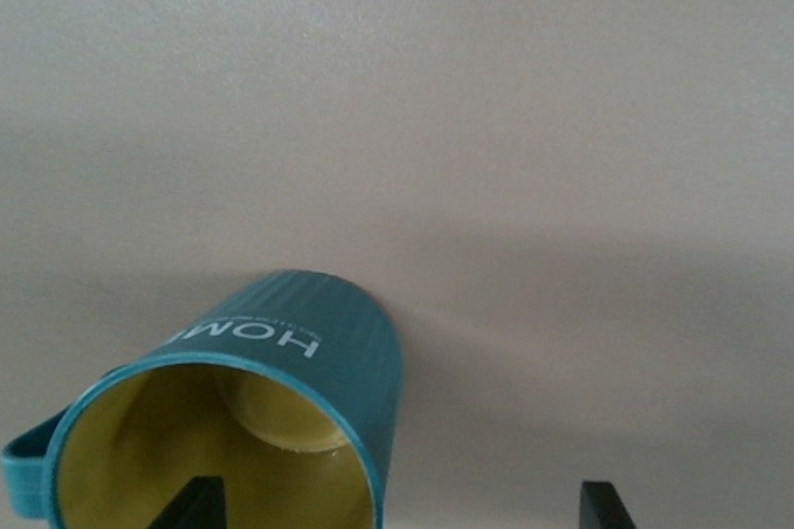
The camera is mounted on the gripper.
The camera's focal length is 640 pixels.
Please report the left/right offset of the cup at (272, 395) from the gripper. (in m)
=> 0.059 m left
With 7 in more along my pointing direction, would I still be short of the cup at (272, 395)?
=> No
